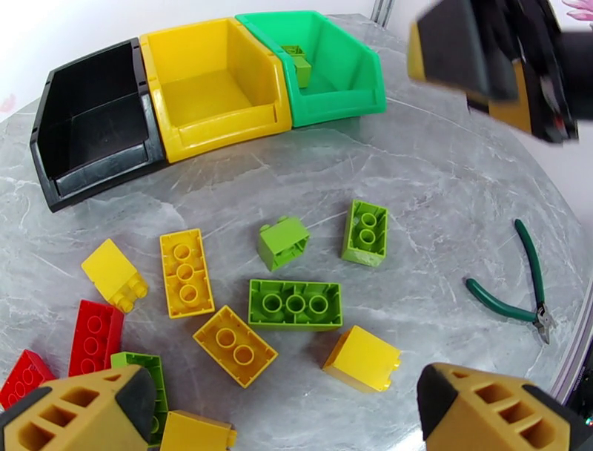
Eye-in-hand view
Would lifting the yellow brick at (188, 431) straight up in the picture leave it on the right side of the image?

no

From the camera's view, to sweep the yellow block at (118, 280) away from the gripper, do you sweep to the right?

no

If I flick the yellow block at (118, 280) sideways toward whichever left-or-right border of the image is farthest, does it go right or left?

right

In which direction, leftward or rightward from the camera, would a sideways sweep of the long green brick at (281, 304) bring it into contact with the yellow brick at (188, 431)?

leftward

